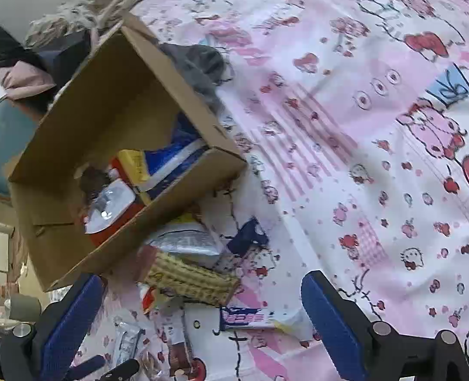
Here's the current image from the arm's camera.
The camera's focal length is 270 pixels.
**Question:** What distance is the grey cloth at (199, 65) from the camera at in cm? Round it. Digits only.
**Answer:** 33

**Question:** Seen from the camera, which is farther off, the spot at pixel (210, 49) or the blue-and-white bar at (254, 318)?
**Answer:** spot at pixel (210, 49)

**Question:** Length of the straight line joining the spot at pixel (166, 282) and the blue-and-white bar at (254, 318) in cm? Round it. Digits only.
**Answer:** 8

